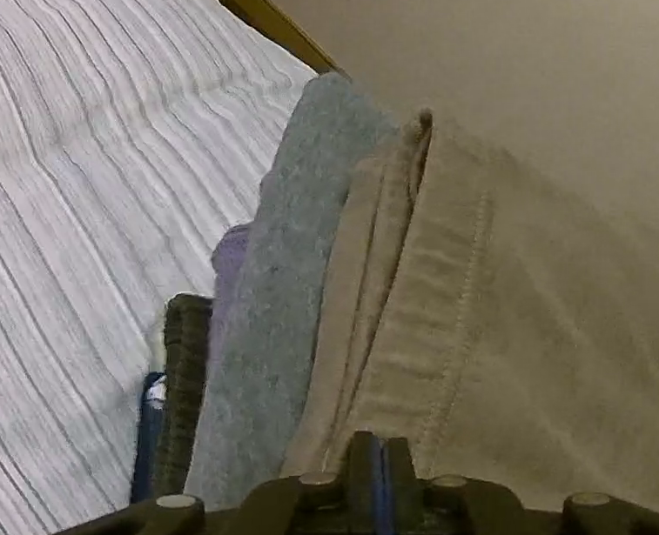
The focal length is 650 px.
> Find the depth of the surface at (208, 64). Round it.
20 in.
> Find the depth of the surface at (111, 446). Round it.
13 in.
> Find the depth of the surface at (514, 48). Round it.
46 in.
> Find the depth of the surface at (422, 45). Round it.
50 in.
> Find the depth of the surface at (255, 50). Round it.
21 in.
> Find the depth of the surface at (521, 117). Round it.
48 in.
